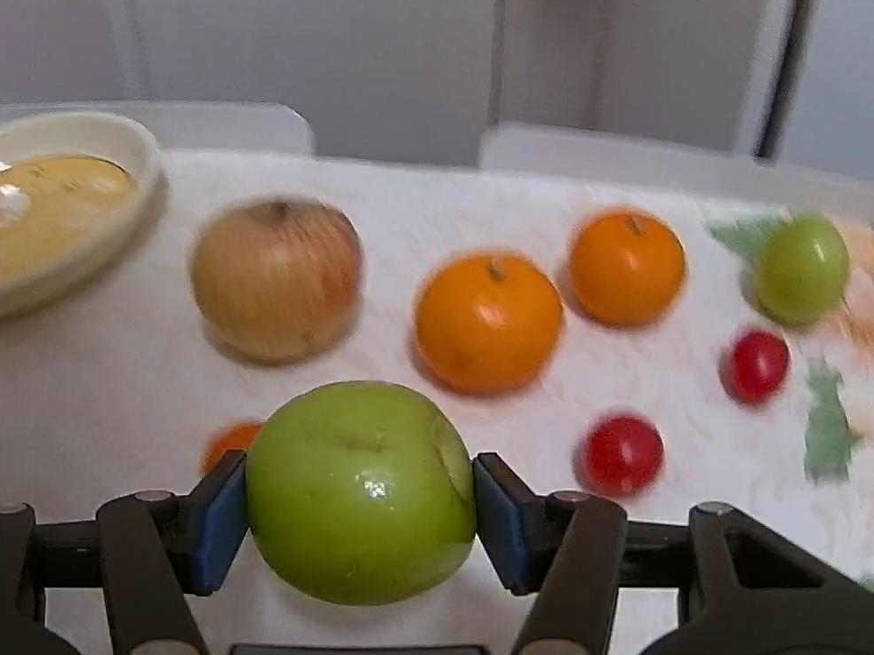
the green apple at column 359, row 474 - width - 4 centimeters
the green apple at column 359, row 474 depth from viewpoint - 11 centimeters
